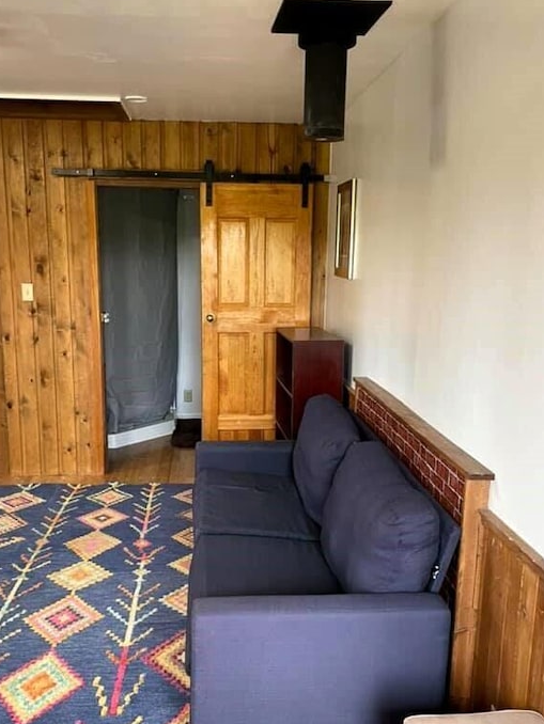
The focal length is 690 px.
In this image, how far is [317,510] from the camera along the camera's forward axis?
268 cm

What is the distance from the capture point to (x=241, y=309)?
450cm

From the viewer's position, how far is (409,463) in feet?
8.08

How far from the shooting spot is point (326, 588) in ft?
7.00

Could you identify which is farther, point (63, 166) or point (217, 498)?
point (63, 166)

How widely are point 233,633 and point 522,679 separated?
2.35ft

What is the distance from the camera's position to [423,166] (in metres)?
2.50

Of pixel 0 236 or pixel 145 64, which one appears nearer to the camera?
pixel 145 64

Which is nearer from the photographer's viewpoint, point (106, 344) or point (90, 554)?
point (90, 554)

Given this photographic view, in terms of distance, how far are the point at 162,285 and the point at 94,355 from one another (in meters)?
1.10

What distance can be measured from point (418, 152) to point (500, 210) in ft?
2.65

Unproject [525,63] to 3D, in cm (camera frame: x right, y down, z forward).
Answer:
(62, -73, 173)

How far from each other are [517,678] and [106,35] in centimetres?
255

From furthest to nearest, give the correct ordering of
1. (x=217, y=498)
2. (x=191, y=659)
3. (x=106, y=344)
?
1. (x=106, y=344)
2. (x=217, y=498)
3. (x=191, y=659)

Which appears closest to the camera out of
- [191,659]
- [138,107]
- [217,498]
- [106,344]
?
[191,659]

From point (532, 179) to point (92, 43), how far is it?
1.89 metres

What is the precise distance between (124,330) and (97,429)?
3.34 ft

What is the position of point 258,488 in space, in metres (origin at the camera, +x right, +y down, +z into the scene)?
(-0.06, 0.56, 3.02)

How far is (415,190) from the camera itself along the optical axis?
102 inches

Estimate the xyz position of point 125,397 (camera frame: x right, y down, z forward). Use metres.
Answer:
(-1.14, 0.28, 5.34)

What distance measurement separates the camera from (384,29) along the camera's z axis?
8.26 feet

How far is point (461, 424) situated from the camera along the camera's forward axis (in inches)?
82.9

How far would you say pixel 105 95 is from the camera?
371cm
